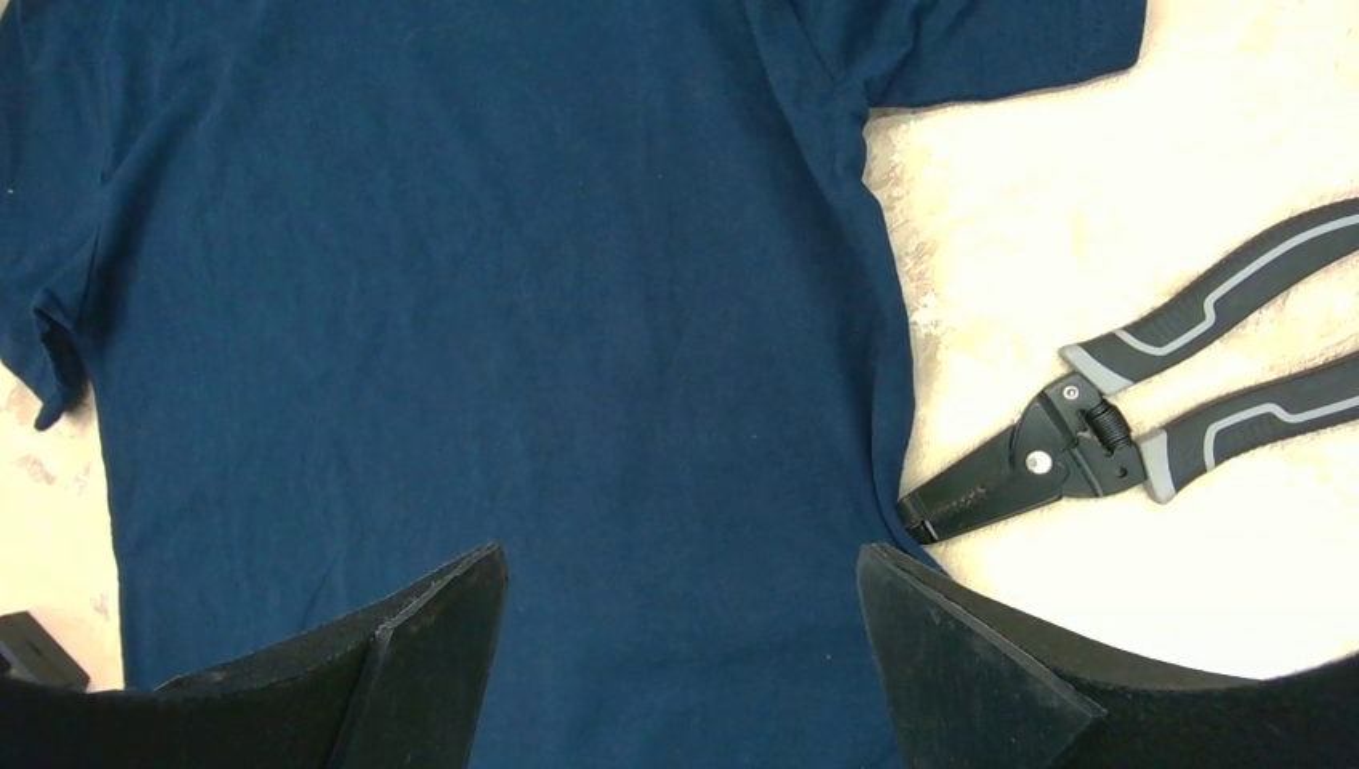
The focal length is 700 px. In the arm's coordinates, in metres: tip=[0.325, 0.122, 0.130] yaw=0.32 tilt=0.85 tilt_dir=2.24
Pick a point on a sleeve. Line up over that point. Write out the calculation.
Sleeve: at (931, 52)
Where the gripper would land: (797, 507)
Gap right in the picture ~ 0.051 m
Gap up in the picture ~ 0.156 m
Picture right, in the arm's axes = (cos(yaw), sin(yaw)) = (cos(0.32), sin(0.32)) = (0.949, 0.315)
Picture up, in the arm's axes = (-sin(yaw), cos(yaw)) = (-0.315, 0.949)
Move = gap right * picture right + gap up * picture up = 0.051 * (0.949, 0.315) + 0.156 * (-0.315, 0.949) = (-0.001, 0.164) m
Goal = tip + move = (0.325, 0.122) + (-0.001, 0.164) = (0.324, 0.286) m
Distance to move = sqrt((-0.001)**2 + 0.164**2) = 0.164 m
Lined up before the move (within 0.02 m)? 0.164 >= 0.02, so no
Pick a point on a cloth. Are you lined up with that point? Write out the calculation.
Cloth: at (451, 271)
Where the gripper would land: (797, 507)
Gap right in the picture ~ -0.150 m
Gap up in the picture ~ 0.098 m
Picture right, in the arm's axes = (cos(yaw), sin(yaw)) = (cos(0.32), sin(0.32)) = (0.949, 0.315)
Picture up, in the arm's axes = (-sin(yaw), cos(yaw)) = (-0.315, 0.949)
Move = gap right * picture right + gap up * picture up = -0.150 * (0.949, 0.315) + 0.098 * (-0.315, 0.949) = (-0.173, 0.046) m
Goal = tip + move = (0.325, 0.122) + (-0.173, 0.046) = (0.152, 0.168) m
Distance to move = sqrt((-0.173)**2 + 0.046**2) = 0.179 m
Lined up (within 0.02 m)? 0.179 >= 0.02, so no
